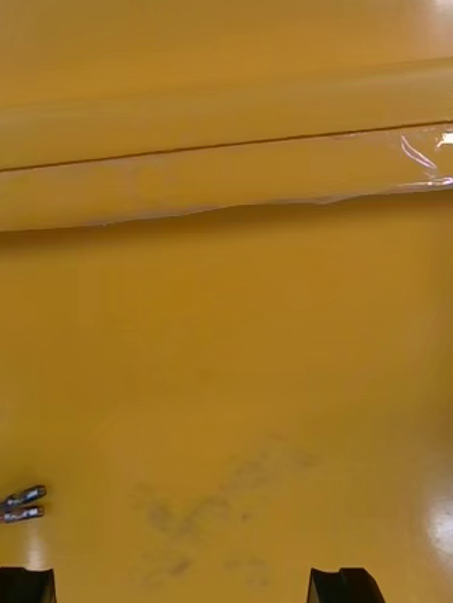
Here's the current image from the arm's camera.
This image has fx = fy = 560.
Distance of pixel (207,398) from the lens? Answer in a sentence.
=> Measured from the camera, pixel (207,398) is 23.1 cm away.
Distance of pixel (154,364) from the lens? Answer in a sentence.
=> Measured from the camera, pixel (154,364) is 22.6 cm away.
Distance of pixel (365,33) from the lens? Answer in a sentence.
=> Measured from the camera, pixel (365,33) is 20.3 cm away.
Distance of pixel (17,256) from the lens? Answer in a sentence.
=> Measured from the camera, pixel (17,256) is 21.2 cm away.
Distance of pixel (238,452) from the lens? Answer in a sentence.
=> Measured from the camera, pixel (238,452) is 23.8 cm away.
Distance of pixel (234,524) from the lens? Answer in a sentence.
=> Measured from the camera, pixel (234,524) is 24.5 cm away.
